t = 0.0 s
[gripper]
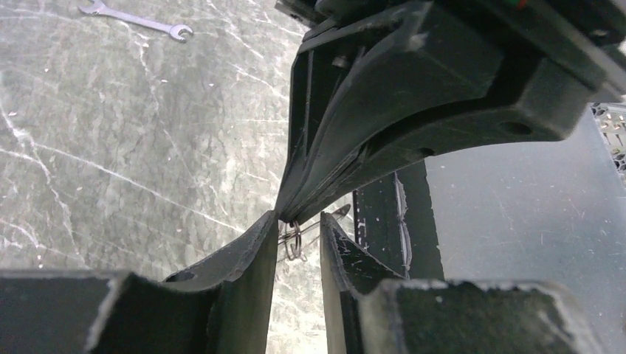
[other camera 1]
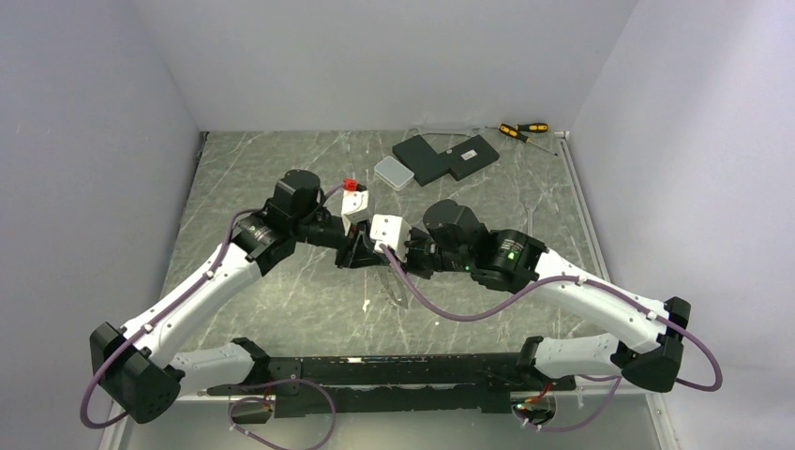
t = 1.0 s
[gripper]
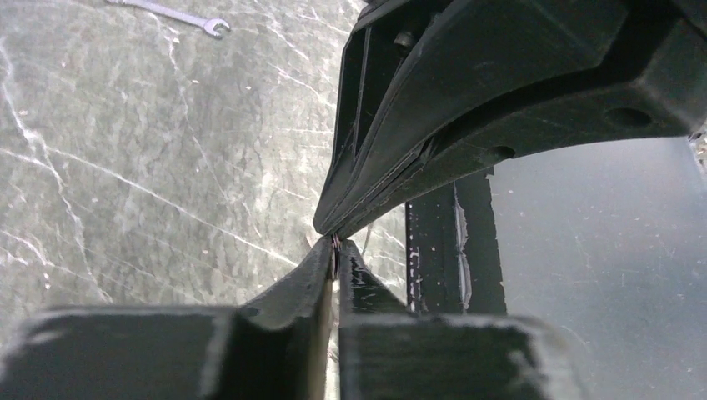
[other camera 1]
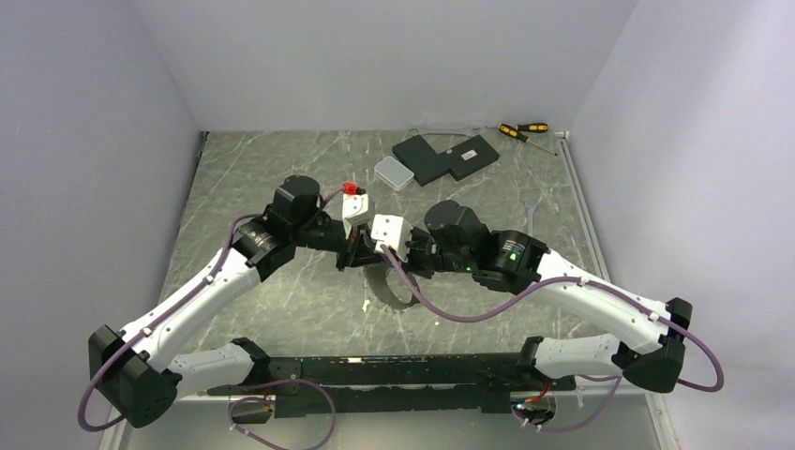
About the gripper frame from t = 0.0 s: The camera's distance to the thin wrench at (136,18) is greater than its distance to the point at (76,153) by 4.0 inches.
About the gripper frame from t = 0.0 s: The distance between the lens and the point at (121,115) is 17.0 inches.
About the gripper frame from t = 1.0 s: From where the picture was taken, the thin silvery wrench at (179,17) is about 19.6 inches away.
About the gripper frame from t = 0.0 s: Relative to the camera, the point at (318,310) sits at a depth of 15.1 inches.
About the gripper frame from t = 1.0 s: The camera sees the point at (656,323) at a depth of 17.8 inches.
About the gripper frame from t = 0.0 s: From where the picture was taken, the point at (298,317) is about 14.8 inches away.
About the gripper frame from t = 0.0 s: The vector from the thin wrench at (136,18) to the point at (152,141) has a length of 9.0 inches.
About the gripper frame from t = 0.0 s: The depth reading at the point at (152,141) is 16.8 inches.
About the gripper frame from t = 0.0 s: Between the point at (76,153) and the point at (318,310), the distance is 14.2 inches.
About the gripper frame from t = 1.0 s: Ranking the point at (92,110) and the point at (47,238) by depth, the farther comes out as the point at (92,110).
